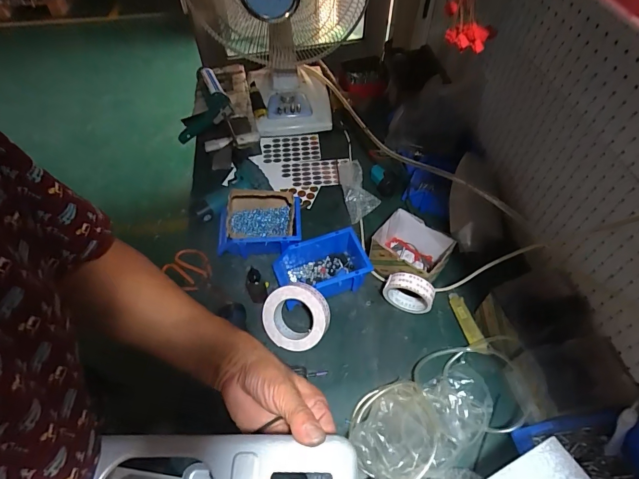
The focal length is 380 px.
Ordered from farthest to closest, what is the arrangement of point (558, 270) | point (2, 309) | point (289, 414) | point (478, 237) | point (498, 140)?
point (498, 140) > point (478, 237) > point (558, 270) > point (289, 414) > point (2, 309)

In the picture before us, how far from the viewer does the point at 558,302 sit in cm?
69.3

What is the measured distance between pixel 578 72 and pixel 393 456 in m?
0.691

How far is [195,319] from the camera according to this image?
16.07 inches

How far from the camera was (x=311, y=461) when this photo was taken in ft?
1.049

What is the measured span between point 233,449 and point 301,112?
0.892 metres

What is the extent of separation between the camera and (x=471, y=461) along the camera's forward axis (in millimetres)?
610

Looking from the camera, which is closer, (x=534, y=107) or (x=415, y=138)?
(x=534, y=107)

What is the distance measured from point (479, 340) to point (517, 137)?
449 mm

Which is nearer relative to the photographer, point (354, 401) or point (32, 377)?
point (32, 377)

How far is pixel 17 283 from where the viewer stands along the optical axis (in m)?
0.251

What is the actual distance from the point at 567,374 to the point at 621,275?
7.83 inches

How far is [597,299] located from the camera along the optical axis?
2.070ft

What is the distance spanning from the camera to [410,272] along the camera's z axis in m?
0.713

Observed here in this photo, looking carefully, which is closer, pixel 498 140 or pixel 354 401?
pixel 354 401

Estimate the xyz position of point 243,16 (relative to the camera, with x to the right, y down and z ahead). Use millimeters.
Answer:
(-182, -539, 904)

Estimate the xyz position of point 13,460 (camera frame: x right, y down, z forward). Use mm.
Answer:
(-195, 141, 239)

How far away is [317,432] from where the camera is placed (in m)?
0.322

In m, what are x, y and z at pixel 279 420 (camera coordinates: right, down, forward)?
(-0.041, 0.186, 0.386)

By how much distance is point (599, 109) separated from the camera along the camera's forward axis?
1.948 feet

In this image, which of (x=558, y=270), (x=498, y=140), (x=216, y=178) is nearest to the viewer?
(x=558, y=270)

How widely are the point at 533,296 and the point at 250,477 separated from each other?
2.165 feet

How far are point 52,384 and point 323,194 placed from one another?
2.418ft
